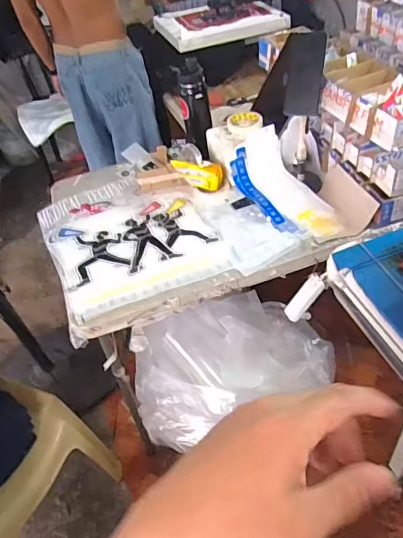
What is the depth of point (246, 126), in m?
1.19
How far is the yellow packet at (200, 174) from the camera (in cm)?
118.0
